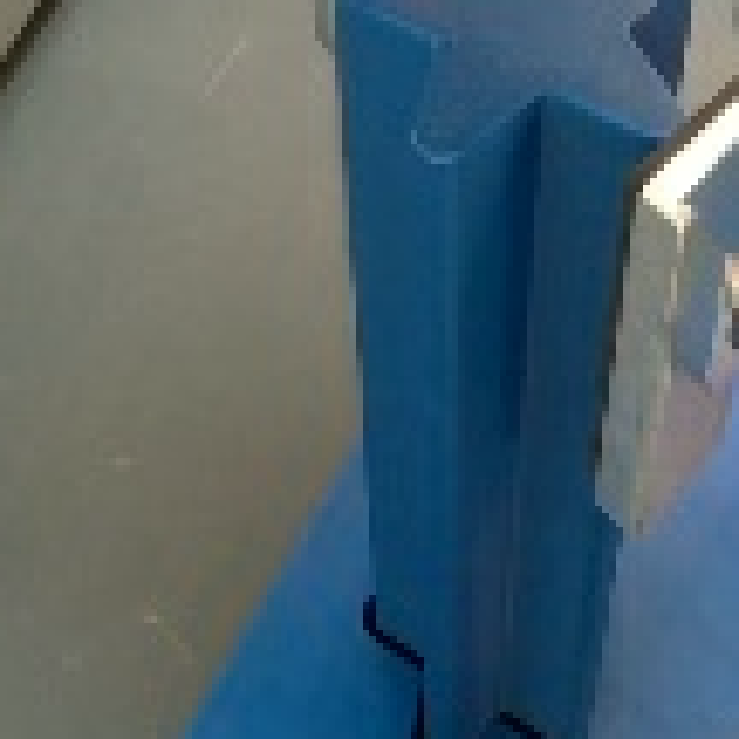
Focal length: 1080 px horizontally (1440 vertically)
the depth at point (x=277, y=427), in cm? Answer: 29.4cm.
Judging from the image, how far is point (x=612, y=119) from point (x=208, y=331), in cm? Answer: 21.0cm.
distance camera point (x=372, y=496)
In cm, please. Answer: 16.6cm.
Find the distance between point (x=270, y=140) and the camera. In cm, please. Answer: 35.4cm.
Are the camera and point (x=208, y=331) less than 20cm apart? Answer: No.
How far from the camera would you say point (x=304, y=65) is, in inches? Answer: 14.6in.
